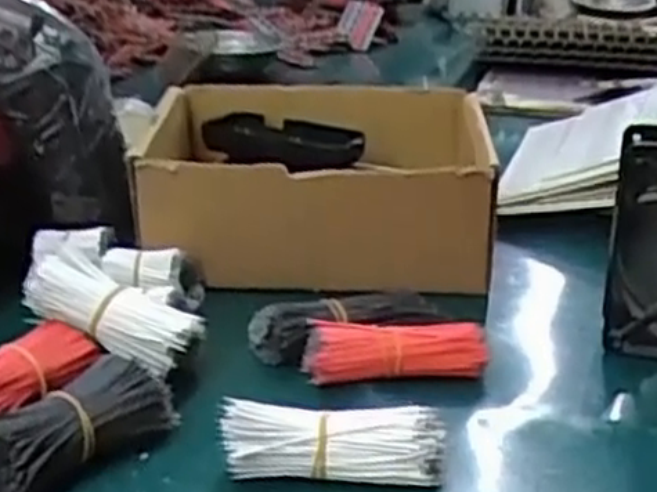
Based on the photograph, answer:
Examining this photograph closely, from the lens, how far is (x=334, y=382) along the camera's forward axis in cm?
51.3

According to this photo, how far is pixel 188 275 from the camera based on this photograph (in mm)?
623

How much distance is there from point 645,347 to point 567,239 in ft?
0.54

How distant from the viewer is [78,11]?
1.30 meters

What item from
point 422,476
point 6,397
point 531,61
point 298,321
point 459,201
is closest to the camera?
point 422,476

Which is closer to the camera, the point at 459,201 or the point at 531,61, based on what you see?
the point at 459,201

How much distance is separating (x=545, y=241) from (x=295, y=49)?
0.84m

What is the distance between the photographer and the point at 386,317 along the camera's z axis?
538 millimetres

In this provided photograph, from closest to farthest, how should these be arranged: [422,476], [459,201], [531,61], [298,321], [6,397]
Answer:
1. [422,476]
2. [6,397]
3. [298,321]
4. [459,201]
5. [531,61]

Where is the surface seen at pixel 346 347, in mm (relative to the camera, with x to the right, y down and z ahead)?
(9, 52, 512)

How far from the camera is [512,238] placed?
70.5 cm

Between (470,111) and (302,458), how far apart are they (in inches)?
14.00

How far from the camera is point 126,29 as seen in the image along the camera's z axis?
4.667 feet

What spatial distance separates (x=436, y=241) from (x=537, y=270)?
0.290 ft

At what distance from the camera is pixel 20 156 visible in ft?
2.08

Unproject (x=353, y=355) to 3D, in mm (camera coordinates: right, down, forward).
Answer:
(13, 56, 510)

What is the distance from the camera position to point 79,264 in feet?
1.73

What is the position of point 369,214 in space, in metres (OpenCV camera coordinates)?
(0.025, -0.019, 0.602)

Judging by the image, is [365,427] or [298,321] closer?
[365,427]

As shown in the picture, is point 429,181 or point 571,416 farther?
point 429,181

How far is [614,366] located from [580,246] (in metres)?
0.16

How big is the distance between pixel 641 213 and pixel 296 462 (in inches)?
8.98

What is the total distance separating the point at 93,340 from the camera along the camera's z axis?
0.52 metres
